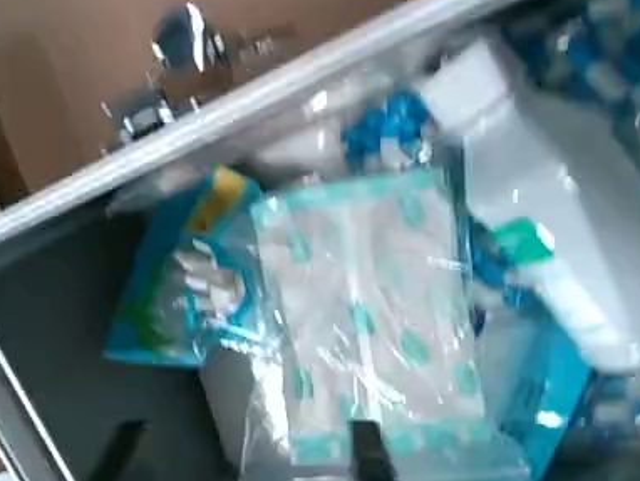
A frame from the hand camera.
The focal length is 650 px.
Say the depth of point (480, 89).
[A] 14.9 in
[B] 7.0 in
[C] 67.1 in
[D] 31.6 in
[B] 7.0 in
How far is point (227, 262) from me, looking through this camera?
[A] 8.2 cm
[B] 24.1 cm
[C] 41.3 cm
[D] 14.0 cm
[B] 24.1 cm
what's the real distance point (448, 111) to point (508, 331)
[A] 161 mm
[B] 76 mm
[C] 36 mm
[B] 76 mm
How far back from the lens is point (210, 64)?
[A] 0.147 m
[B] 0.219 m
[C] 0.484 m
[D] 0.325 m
[A] 0.147 m
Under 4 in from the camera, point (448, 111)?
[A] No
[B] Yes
[A] No
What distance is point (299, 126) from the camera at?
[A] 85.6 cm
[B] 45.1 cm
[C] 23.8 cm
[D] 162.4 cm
[C] 23.8 cm
